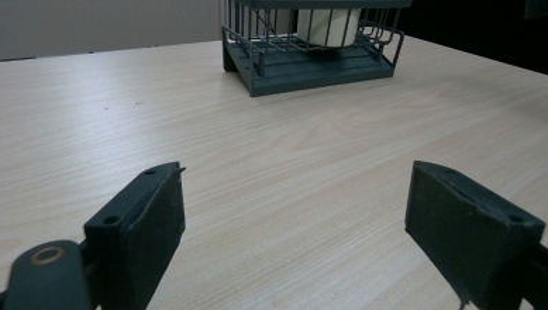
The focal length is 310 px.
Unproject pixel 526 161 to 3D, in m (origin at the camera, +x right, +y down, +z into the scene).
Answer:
(0.241, 0.006, 0.291)

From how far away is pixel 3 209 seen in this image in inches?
7.42

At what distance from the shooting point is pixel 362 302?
6.21 inches

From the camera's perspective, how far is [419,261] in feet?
0.600

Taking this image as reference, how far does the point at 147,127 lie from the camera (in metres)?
0.286

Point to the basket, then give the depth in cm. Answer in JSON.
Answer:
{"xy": [268, 61], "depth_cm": 39.2}

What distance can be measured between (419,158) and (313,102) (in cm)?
13.6

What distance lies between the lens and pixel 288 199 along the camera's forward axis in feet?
0.719

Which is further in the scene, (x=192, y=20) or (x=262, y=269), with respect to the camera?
(x=192, y=20)

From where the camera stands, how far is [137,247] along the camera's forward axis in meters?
0.066

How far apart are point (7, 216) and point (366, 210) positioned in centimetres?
23.2

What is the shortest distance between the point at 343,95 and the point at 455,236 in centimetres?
32.7

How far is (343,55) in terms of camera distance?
43.7 centimetres

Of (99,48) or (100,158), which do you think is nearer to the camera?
(100,158)

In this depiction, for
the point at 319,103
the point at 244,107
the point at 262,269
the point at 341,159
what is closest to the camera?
the point at 262,269

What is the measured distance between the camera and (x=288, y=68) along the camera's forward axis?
1.284 ft

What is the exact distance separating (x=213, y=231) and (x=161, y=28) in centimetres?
160.1

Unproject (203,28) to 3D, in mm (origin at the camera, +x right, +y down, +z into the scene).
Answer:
(-384, -687, 1654)
